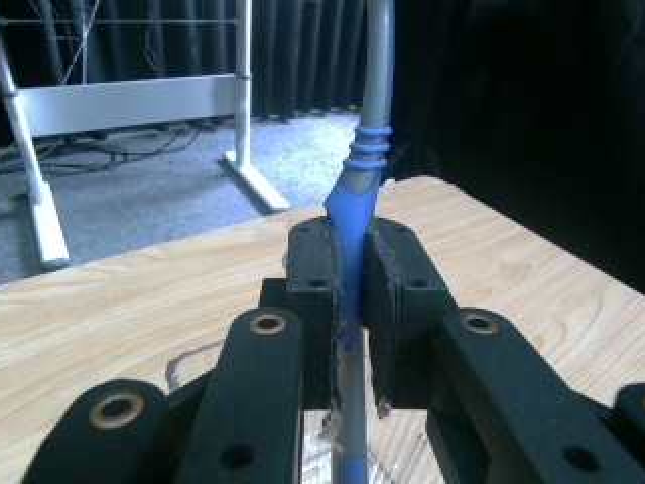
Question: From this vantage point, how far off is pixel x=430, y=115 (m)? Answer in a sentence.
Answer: Relative to the camera, pixel x=430, y=115 sits at a depth of 1.355 metres.

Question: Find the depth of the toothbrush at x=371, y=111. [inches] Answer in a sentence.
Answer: The depth of the toothbrush at x=371, y=111 is 3.7 inches.

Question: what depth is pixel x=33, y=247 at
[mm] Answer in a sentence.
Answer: Looking through the camera, pixel x=33, y=247 is about 1251 millimetres away.

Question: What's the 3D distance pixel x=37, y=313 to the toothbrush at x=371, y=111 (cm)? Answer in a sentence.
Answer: A string stretched from pixel x=37, y=313 to the toothbrush at x=371, y=111 would measure 31.7 centimetres.

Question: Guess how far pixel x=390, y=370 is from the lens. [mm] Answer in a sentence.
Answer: Pixel x=390, y=370 is at a depth of 82 millimetres.

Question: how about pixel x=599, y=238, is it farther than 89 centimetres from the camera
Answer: Yes

